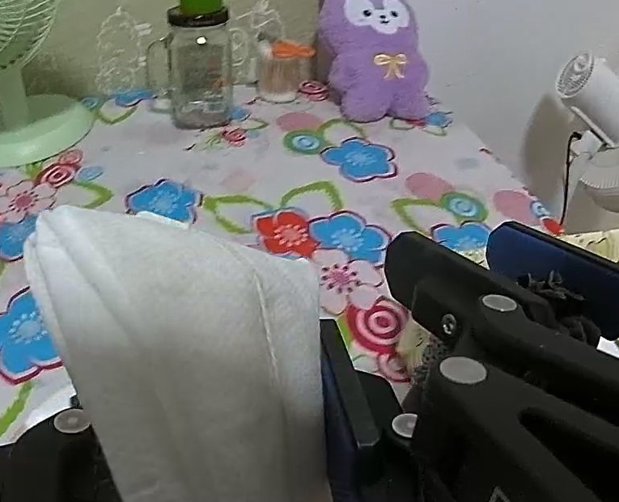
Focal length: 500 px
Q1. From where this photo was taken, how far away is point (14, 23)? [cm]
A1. Approx. 37.0 cm

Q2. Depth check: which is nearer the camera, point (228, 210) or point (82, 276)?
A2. Point (82, 276)

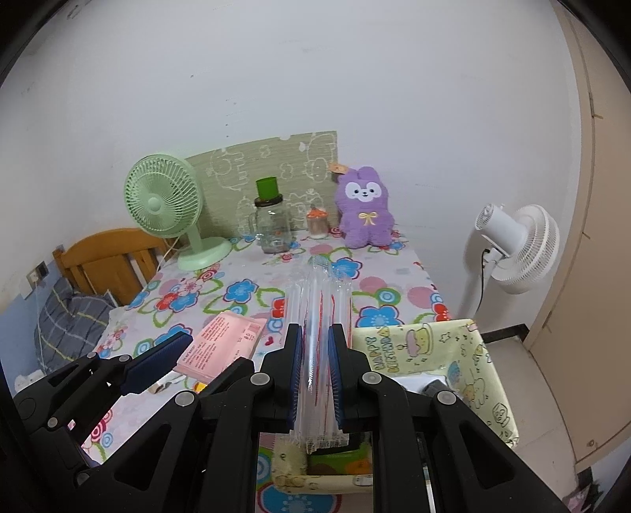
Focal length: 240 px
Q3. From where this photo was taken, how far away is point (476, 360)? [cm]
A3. Approx. 19.3 cm

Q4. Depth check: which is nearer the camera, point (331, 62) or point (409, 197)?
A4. Point (331, 62)

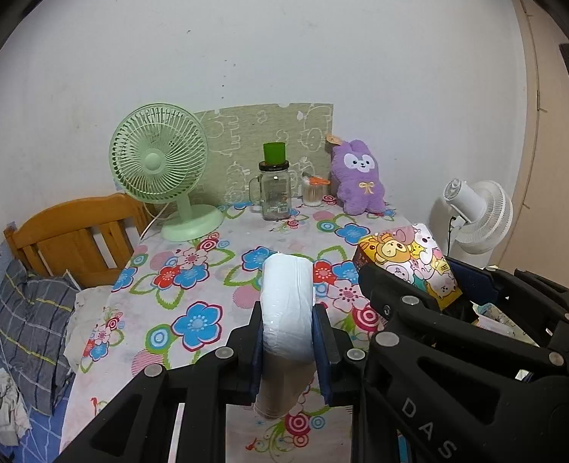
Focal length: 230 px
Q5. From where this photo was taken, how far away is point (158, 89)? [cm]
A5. Approx. 48.9 cm

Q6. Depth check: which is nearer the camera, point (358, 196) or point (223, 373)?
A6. Point (223, 373)

